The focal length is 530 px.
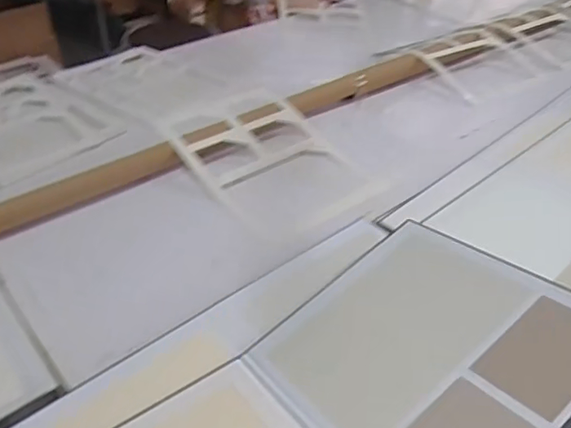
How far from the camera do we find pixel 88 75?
1.249 m

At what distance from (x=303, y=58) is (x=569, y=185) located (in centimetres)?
66.9

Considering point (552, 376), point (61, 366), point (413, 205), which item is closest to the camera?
point (552, 376)

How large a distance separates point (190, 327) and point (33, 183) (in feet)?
1.473

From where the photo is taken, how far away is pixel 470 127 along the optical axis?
1.078 m

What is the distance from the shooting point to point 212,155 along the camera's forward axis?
0.932m

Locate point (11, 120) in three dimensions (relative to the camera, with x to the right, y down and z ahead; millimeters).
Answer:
(-547, -186, 1058)

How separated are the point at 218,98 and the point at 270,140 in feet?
0.604

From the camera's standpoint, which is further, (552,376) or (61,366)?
(61,366)

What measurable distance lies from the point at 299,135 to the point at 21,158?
1.660 feet

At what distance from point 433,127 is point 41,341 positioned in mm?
800

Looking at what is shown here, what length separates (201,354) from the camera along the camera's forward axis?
0.585 meters

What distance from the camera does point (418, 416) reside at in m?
0.463

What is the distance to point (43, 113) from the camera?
1.084 m

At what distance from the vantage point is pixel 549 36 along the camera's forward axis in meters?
1.440

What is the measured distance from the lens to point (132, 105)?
1.079 m

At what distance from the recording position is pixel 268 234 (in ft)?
2.692

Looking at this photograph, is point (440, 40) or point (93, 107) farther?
point (440, 40)

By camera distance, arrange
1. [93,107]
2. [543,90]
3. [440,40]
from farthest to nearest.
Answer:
[440,40] → [543,90] → [93,107]

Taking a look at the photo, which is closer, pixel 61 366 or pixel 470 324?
pixel 470 324

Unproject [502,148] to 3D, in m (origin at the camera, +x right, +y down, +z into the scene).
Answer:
(0.406, -0.123, 0.992)

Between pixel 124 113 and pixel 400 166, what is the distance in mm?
554

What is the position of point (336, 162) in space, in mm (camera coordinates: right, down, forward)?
(92, -92, 954)
